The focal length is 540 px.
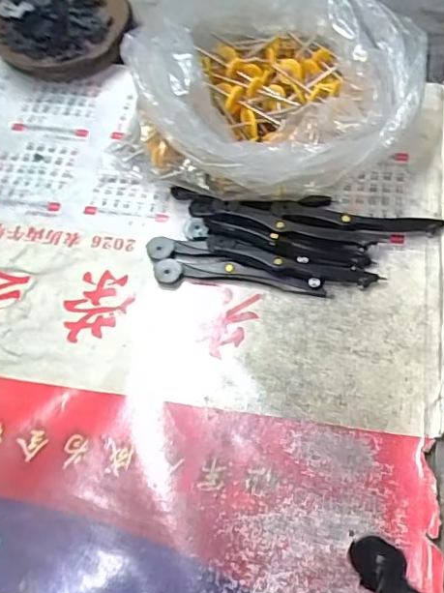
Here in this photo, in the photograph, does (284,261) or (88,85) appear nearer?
(284,261)

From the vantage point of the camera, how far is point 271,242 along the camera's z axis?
35.3 cm

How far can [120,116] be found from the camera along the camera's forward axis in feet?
1.439

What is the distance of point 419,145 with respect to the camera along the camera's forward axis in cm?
39.0

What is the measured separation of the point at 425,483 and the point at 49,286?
0.266 metres

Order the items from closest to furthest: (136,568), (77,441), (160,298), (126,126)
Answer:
(136,568)
(77,441)
(160,298)
(126,126)

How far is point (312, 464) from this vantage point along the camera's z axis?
30.0cm

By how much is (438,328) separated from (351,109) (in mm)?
151

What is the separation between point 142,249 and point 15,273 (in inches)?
3.48

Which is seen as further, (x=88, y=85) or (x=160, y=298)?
(x=88, y=85)

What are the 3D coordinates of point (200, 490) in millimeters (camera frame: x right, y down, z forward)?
(-12, 109, 301)

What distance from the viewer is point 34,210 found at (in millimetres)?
405

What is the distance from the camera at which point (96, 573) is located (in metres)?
0.289

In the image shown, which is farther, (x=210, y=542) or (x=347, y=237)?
(x=347, y=237)

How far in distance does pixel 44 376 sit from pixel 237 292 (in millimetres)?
133

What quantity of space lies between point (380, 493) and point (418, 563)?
0.038m

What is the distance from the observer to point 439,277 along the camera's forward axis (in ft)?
1.116

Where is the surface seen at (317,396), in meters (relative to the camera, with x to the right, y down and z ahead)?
(0.057, 0.060, 0.319)

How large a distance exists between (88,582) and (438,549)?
0.184 metres

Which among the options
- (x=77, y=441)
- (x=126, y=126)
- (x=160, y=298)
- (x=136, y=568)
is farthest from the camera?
(x=126, y=126)

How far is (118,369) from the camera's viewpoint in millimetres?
341

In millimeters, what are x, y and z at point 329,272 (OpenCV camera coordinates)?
(70, -15, 348)

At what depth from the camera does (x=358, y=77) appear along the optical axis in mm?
349
